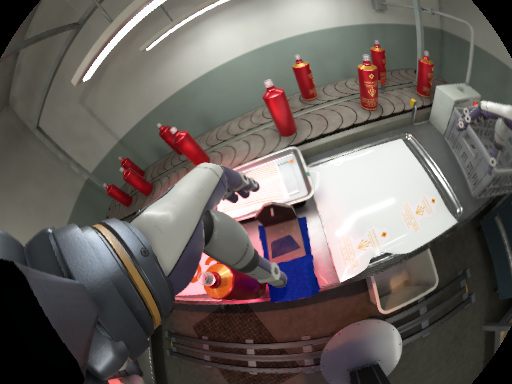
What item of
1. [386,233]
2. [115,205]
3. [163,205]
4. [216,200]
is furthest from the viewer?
[115,205]

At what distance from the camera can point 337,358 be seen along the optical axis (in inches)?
20.68

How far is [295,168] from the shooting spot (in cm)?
57.7

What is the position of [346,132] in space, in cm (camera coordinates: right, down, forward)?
(34.3, -22.5, 57.2)

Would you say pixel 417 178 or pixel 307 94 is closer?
pixel 417 178

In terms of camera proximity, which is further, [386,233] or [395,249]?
[386,233]

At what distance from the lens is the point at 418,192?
385 mm

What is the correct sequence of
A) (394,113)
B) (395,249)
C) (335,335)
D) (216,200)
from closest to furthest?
(216,200)
(395,249)
(394,113)
(335,335)

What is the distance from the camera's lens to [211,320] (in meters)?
1.131

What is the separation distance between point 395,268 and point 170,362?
7.001 ft

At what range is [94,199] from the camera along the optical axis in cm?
147.3

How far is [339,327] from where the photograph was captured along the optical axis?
2.591ft

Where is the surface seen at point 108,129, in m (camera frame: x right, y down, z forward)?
(-1.241, -0.526, 1.025)

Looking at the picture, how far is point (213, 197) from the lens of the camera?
0.364ft

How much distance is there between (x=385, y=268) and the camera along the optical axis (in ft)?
1.125

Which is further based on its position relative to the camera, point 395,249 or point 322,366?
point 322,366

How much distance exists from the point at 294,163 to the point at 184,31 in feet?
3.230

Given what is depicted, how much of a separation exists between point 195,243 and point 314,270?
0.444 metres

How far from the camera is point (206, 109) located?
1.099m

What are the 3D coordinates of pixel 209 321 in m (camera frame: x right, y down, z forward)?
(-0.387, 1.076, 1.131)

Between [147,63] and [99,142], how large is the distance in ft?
2.966

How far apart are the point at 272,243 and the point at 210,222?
446mm

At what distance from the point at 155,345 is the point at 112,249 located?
2195 millimetres
